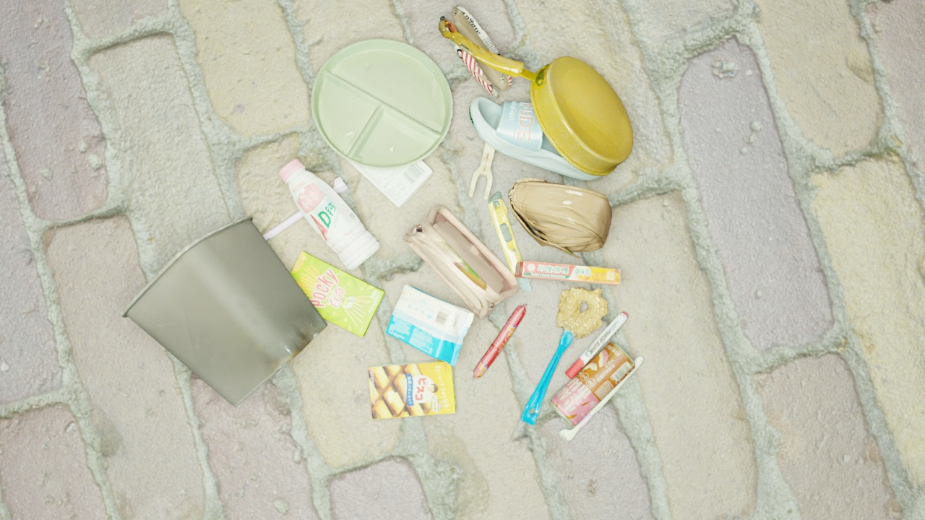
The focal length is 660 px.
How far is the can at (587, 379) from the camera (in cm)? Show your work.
Opposite edges: (559, 415), (624, 351)
Real size ≈ 14.8 cm
Size in pixels = √((624 − 559)² + (415 − 351)²) = 91 px
Depth = focal length × real size ÷ size in pixels = 660 × 14.8 ÷ 91 = 107.3 cm
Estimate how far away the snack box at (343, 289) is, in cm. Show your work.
Opposite edges: (291, 272), (374, 314)
Real size ≈ 15.7 cm
Size in pixels = √((374 − 291)² + (314 − 272)²) = 93 px
Depth = focal length × real size ÷ size in pixels = 660 × 15.7 ÷ 93 = 111.4 cm
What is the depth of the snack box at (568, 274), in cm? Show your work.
Opposite edges: (516, 268), (620, 277)
Real size ≈ 16.8 cm
Size in pixels = √((620 − 516)² + (277 − 268)²) = 104 px
Depth = focal length × real size ÷ size in pixels = 660 × 16.8 ÷ 104 = 106.6 cm
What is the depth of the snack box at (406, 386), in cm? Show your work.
Opposite edges: (369, 393), (454, 386)
Real size ≈ 14.0 cm
Size in pixels = √((454 − 369)² + (393 − 386)²) = 85 px
Depth = focal length × real size ÷ size in pixels = 660 × 14.0 ÷ 85 = 108.7 cm
